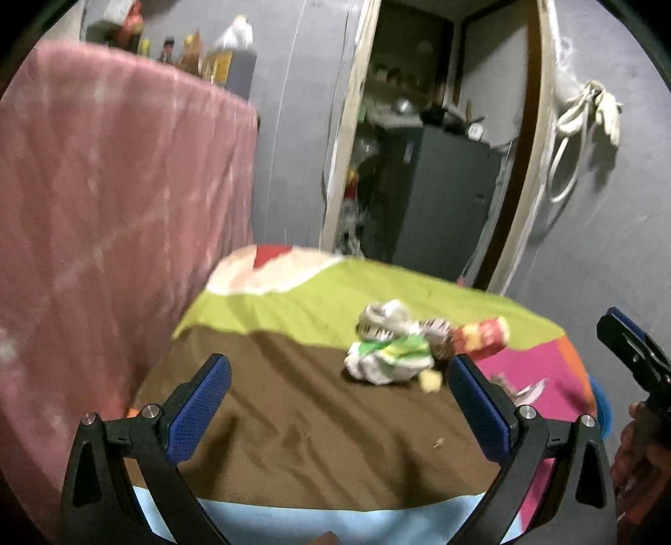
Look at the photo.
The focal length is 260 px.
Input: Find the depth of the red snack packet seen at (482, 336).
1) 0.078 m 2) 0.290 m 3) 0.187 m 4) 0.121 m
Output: 3
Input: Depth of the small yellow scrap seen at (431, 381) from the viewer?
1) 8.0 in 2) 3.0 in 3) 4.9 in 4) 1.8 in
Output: 1
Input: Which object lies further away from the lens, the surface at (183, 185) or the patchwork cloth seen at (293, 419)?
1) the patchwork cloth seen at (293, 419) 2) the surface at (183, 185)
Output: 2
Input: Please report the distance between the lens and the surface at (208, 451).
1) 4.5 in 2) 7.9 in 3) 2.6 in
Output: 1
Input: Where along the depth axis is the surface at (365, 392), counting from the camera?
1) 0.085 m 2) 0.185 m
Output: 2
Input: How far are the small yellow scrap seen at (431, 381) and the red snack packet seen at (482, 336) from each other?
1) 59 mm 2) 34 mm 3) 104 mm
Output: 1
